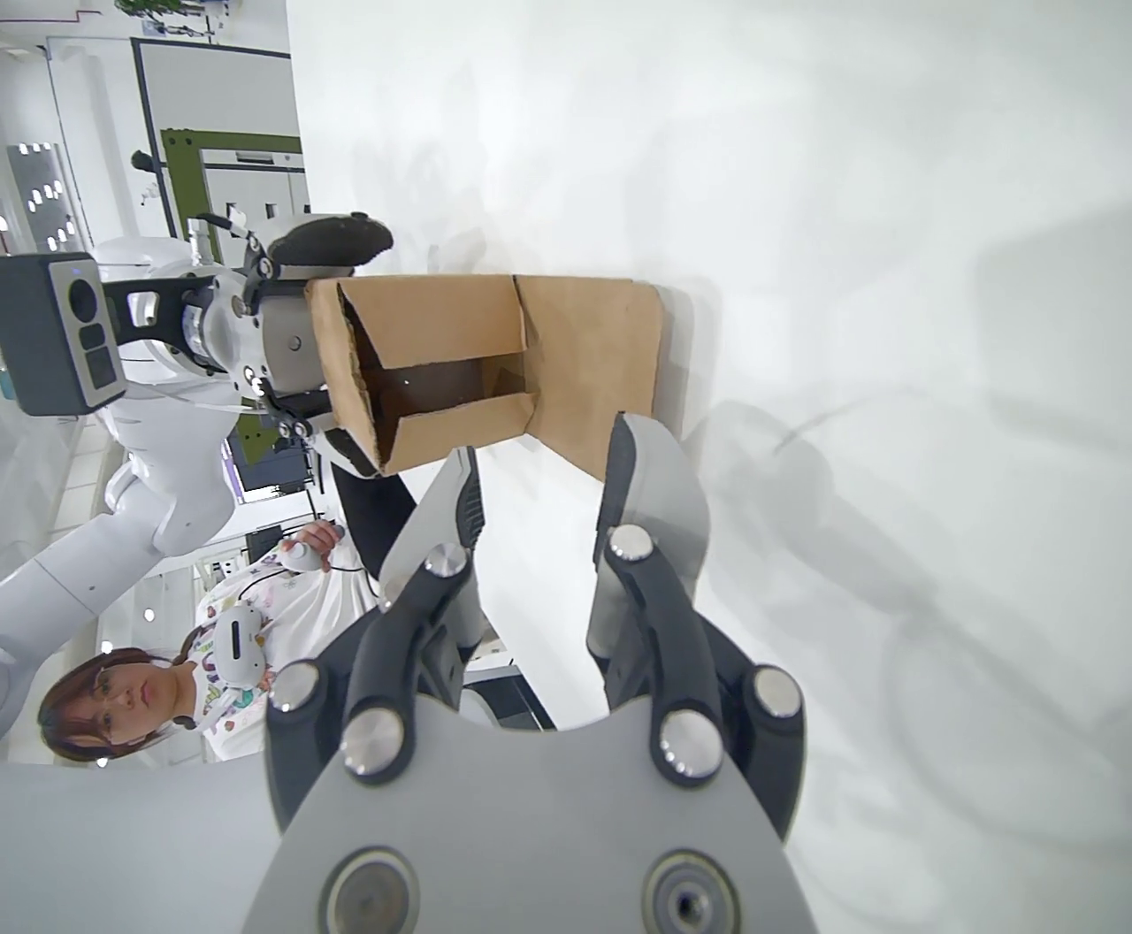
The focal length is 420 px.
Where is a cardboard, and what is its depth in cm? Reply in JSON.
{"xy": [418, 335], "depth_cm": 16.8}
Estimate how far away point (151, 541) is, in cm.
44.0
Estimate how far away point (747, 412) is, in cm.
11.9
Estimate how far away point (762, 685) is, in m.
0.066
